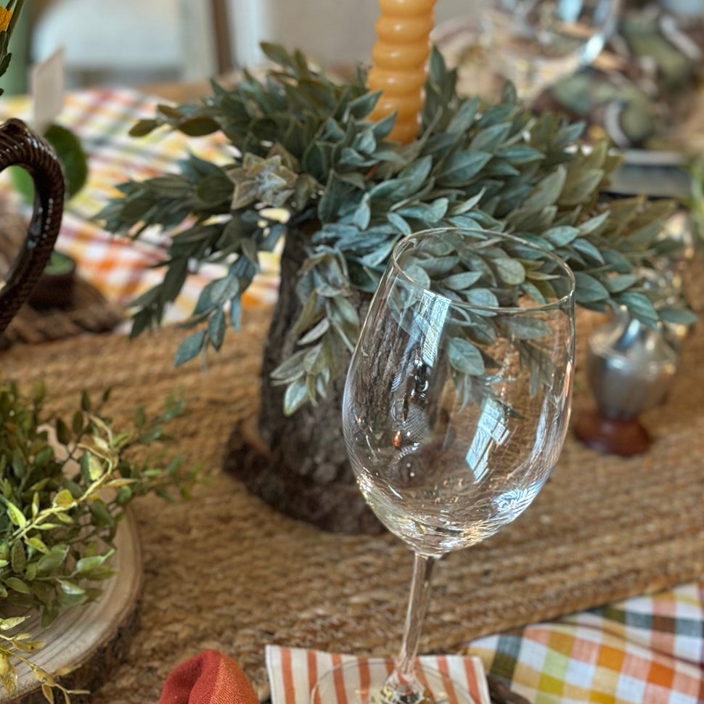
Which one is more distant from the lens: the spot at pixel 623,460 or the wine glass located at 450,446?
Farther: the spot at pixel 623,460

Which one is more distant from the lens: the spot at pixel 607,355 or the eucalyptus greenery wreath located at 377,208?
Farther: the spot at pixel 607,355

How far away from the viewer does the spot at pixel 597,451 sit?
It's about 42.9 inches away.

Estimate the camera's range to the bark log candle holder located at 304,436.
I'd estimate 38.0 inches.

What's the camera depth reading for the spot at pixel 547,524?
Somewhere near 40.0 inches.

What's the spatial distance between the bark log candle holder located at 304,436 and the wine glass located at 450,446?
~6.6 inches

